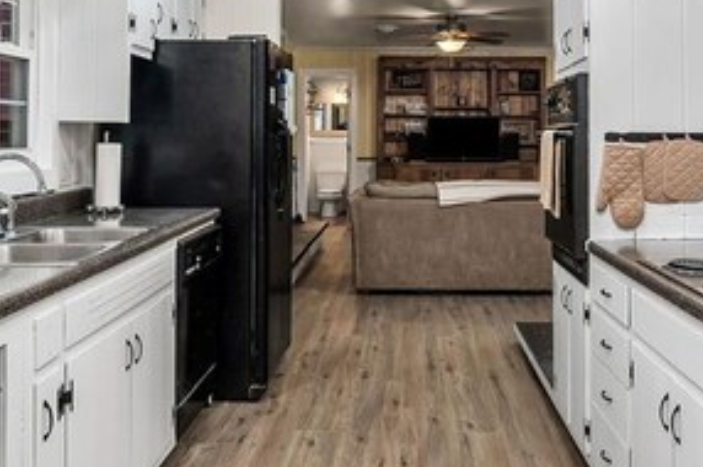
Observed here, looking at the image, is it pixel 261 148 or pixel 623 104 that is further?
pixel 261 148

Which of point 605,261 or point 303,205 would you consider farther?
point 303,205

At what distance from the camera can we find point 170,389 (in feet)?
9.93

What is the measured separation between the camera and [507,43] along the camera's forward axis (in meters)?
9.64

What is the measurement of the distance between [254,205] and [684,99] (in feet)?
6.47

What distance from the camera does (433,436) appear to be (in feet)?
10.7

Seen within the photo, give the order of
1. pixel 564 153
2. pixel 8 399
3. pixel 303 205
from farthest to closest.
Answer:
1. pixel 303 205
2. pixel 564 153
3. pixel 8 399

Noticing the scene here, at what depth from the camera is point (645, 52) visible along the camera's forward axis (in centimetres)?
266

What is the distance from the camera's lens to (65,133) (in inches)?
135

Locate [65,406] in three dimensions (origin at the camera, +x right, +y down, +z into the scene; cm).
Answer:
(-72, 43, 210)

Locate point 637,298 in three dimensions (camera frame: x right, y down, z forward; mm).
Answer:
(838, 187, 2166)

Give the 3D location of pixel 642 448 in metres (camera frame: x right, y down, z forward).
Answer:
(0.81, 0.59, 2.12)

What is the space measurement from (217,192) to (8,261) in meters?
1.43

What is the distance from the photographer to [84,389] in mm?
2221

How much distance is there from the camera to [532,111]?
1025cm

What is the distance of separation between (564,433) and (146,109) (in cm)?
237

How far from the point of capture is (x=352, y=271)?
6.34 meters

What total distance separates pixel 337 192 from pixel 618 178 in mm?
8521

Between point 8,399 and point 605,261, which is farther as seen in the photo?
point 605,261

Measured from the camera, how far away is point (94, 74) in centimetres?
329

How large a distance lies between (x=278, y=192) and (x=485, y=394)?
1.42m

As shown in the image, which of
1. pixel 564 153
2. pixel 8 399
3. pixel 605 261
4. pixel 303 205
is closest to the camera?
pixel 8 399

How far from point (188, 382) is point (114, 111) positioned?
46.3 inches
